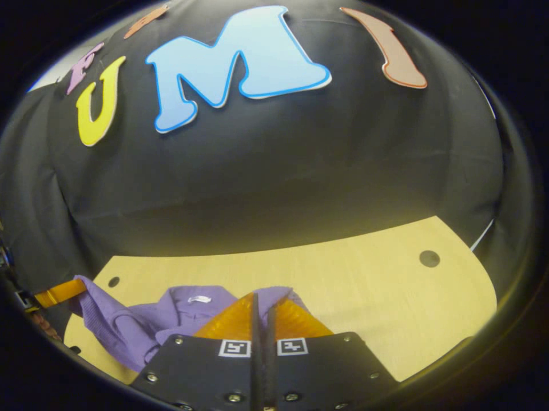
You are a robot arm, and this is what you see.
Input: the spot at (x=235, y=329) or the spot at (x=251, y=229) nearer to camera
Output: the spot at (x=235, y=329)
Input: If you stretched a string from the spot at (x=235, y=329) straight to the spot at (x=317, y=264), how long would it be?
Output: 11.9 inches
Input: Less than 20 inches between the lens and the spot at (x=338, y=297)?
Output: yep
